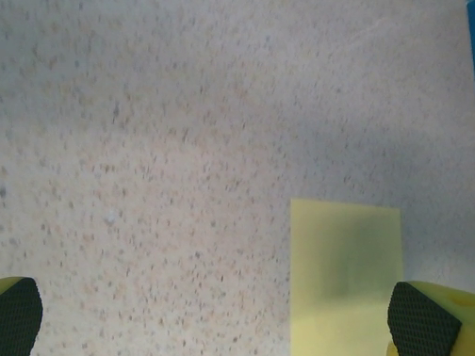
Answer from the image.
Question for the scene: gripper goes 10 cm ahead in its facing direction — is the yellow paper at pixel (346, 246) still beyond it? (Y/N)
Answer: Y
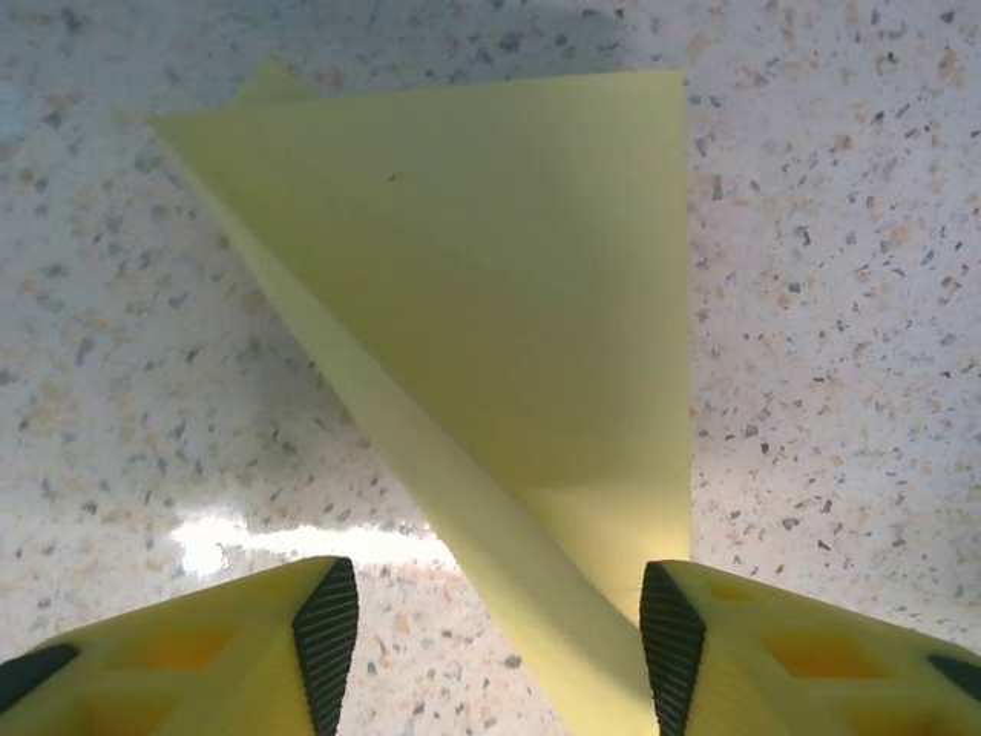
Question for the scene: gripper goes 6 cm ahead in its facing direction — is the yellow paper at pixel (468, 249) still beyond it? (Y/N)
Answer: N
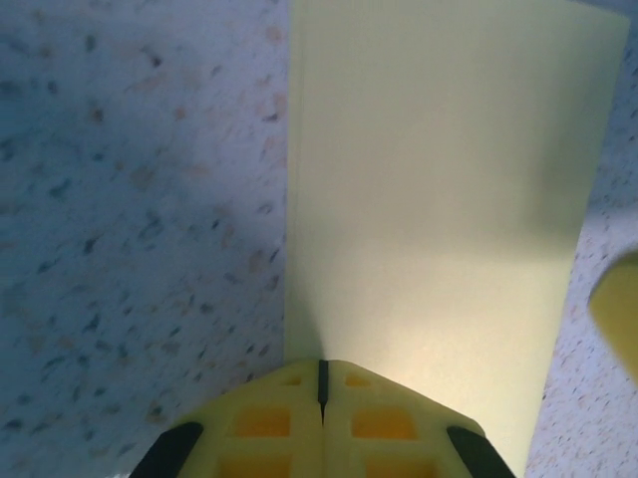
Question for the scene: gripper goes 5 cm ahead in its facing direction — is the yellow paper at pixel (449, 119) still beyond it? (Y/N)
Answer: N
